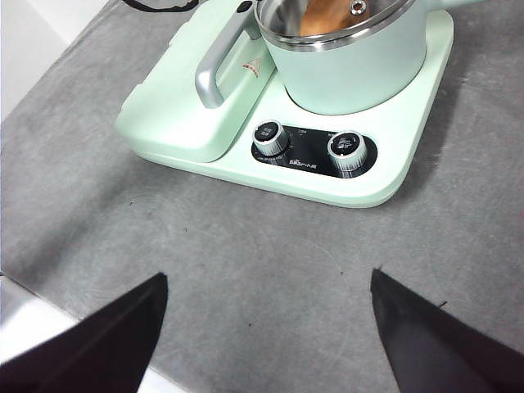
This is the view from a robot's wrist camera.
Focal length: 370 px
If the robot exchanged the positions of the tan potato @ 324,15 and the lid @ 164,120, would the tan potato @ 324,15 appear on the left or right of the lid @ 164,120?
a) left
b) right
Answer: a) left
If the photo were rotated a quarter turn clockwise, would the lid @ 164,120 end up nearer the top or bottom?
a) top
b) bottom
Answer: a) top
